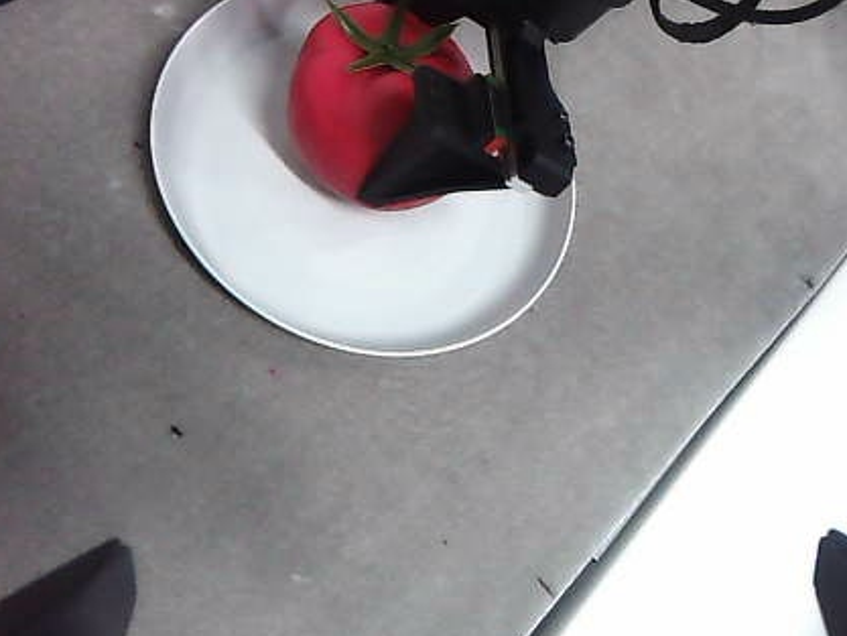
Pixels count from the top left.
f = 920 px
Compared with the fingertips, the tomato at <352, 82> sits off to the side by 2 inches to the left.
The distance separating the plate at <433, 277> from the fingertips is 11 inches.
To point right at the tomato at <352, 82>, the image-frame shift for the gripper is up.
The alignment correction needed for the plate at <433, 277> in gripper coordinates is 1 inch to the left and 2 inches down.
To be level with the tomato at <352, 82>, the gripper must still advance 10 inches.
